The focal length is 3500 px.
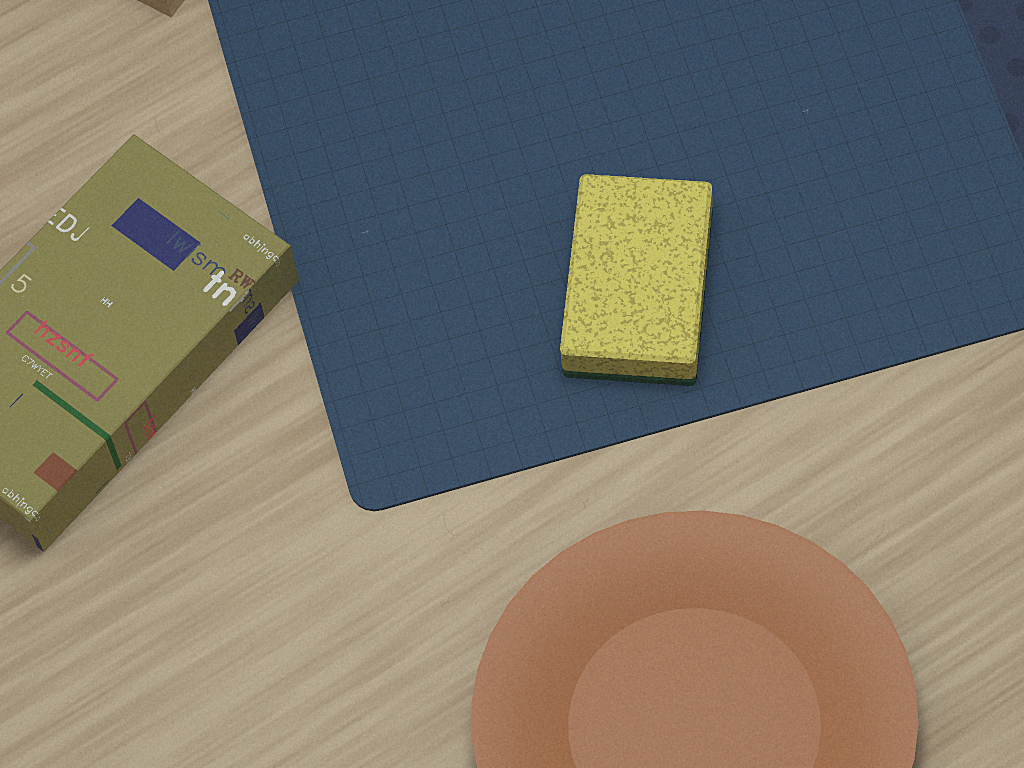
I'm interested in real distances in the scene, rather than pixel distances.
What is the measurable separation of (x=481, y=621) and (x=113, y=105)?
334mm

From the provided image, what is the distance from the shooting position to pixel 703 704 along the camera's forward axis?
61.17 inches

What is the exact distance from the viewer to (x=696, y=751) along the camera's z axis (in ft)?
5.07

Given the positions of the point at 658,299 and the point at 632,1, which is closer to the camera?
the point at 658,299

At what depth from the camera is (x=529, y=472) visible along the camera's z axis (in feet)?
5.30

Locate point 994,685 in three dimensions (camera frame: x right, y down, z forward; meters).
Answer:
(0.214, 0.134, 1.553)

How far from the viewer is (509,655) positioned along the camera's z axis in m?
1.56

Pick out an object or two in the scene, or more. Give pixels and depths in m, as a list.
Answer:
- sponge [637,280]: 1.625 m

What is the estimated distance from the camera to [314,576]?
5.243 feet

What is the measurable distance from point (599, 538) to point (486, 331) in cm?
12.7

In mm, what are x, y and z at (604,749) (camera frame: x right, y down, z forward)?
(41, 162, 1547)

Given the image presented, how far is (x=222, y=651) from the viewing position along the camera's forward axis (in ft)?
5.20

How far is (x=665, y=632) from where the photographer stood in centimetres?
157.0

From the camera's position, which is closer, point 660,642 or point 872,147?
point 660,642

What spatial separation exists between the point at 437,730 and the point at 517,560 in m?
0.09

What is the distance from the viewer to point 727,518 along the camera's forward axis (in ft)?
5.18

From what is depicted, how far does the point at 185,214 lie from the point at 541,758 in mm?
313
